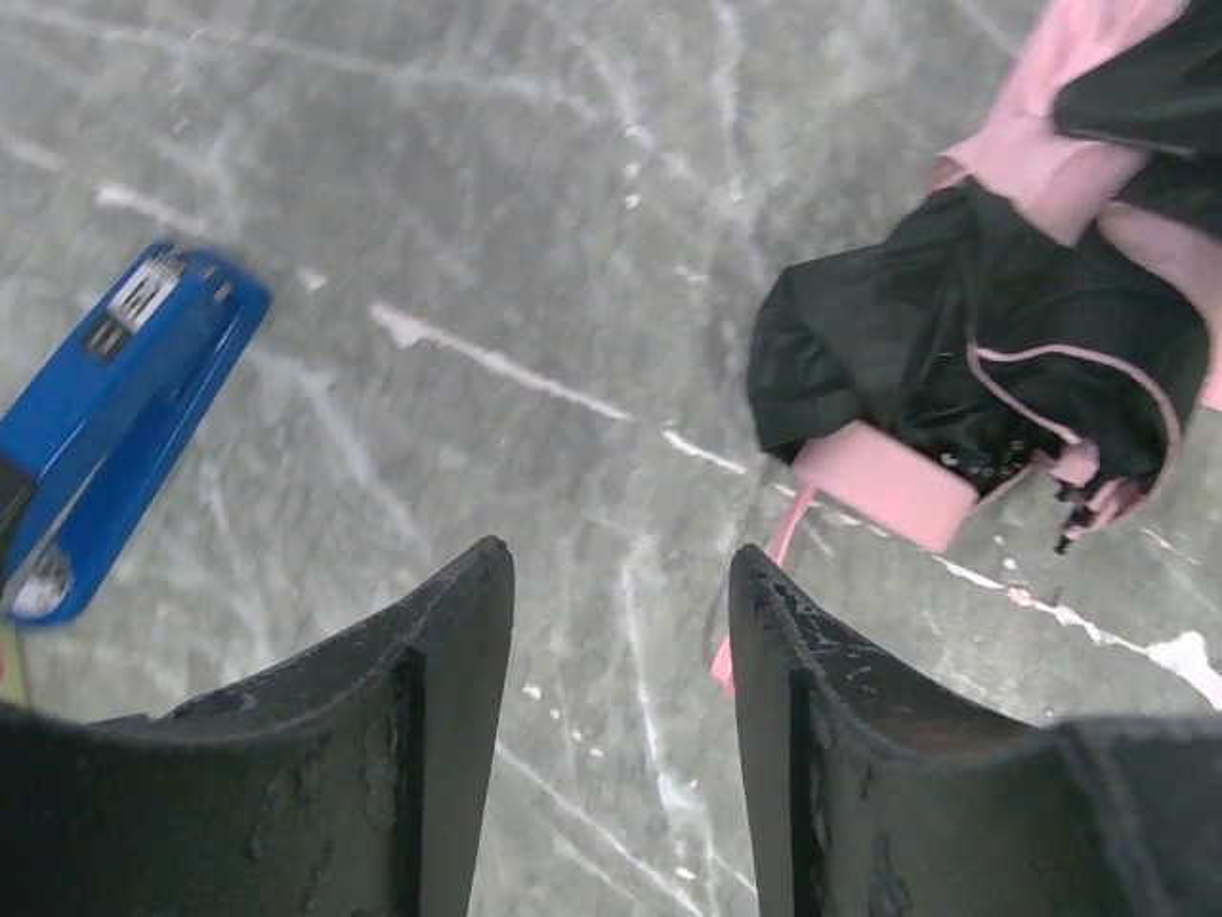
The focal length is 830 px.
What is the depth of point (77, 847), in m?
0.042
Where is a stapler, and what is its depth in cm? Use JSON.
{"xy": [6, 539], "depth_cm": 25.2}
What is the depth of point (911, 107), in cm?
27.5
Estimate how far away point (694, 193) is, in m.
0.282
